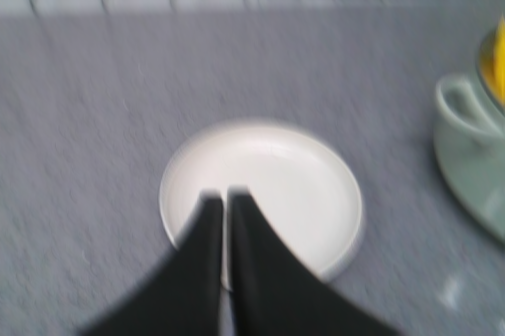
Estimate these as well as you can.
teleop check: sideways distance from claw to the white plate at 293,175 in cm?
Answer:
right 8.3
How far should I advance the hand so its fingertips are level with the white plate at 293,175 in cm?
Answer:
29.9
